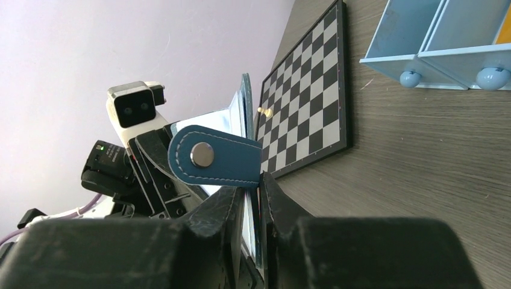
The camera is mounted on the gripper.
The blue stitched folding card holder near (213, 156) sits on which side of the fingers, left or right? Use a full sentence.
To bring the tool in line with the blue stitched folding card holder near (213, 156), nudge it left.
